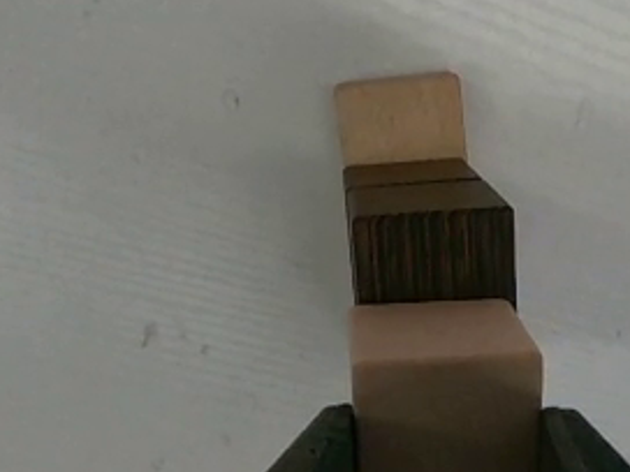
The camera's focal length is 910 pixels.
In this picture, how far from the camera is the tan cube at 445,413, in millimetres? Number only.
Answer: 134
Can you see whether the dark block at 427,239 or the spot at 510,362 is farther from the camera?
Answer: dark block at 427,239
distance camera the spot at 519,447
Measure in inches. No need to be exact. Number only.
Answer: 5
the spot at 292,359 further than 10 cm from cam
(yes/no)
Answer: yes
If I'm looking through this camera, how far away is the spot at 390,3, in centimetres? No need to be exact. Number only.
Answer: 22
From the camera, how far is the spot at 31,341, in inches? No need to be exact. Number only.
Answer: 10
